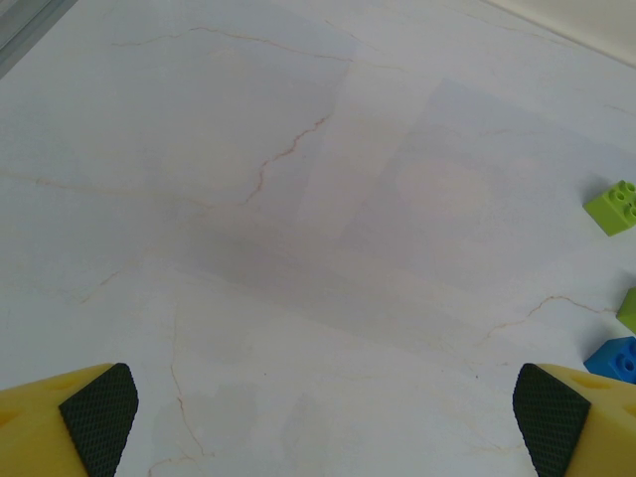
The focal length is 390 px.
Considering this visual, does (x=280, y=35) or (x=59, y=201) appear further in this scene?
(x=280, y=35)

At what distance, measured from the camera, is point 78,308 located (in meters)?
0.210

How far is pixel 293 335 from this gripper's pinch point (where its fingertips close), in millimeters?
138

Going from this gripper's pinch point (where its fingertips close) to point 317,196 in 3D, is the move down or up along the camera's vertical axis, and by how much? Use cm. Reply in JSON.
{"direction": "up", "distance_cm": 6.3}

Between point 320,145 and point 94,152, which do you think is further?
point 320,145

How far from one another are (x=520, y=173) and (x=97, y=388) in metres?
0.325

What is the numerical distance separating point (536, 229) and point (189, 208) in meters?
0.252

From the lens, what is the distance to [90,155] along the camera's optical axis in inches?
9.66

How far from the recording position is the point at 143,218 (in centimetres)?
23.7

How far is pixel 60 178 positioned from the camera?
236 mm

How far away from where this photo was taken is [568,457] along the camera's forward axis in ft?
0.246

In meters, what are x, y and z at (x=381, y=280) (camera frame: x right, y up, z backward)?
(0.040, -0.028, -0.253)

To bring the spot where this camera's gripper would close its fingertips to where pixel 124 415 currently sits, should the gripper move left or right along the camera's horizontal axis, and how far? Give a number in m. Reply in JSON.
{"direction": "left", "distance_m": 0.047}

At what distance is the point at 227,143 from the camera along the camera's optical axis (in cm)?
26.9

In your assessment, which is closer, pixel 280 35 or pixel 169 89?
pixel 169 89

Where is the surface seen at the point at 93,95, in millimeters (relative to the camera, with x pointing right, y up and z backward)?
(-152, 96, -262)

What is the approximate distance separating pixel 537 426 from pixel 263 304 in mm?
167

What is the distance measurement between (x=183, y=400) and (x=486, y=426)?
17.5cm

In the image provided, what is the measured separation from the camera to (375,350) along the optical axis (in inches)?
9.25

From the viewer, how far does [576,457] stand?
0.073 m

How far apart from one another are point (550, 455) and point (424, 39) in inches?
14.11

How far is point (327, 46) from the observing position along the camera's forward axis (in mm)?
325

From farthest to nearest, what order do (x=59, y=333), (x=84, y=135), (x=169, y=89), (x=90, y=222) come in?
(x=169, y=89) > (x=84, y=135) > (x=90, y=222) > (x=59, y=333)

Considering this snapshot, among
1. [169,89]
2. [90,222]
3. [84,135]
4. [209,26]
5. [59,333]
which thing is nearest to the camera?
[59,333]

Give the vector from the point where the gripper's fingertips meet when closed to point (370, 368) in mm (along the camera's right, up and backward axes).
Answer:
(29, -42, -137)

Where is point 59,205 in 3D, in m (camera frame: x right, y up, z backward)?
(-0.154, 0.019, -0.229)

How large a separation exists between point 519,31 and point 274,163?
303 millimetres
